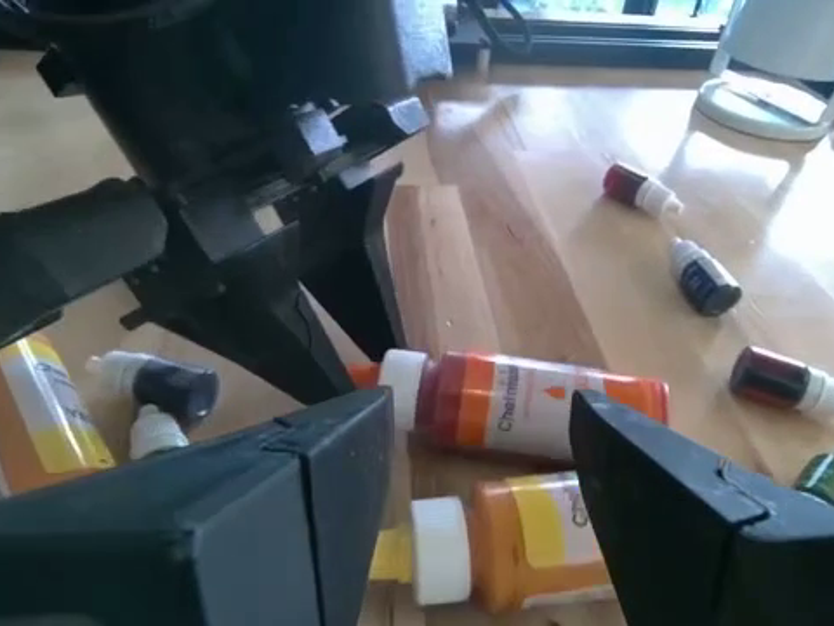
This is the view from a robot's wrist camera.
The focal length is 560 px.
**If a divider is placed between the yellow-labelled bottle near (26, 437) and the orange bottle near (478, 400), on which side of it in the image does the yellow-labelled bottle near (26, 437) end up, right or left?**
left

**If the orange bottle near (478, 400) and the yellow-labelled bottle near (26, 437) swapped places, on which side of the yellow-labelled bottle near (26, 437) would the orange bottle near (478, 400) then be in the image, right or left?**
left

